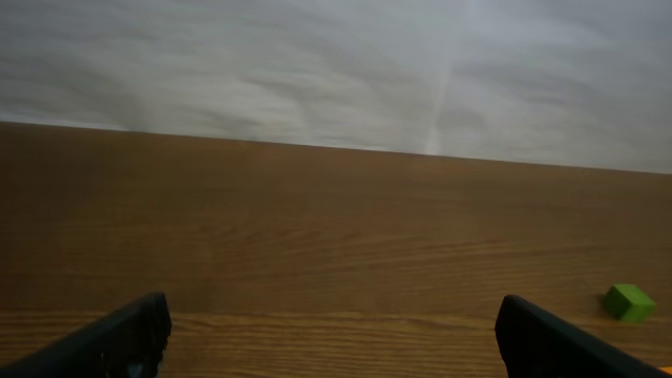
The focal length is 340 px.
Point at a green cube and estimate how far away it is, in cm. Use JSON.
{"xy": [628, 303], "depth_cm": 33.7}
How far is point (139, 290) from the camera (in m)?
0.310
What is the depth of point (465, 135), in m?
0.652
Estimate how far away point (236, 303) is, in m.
0.311
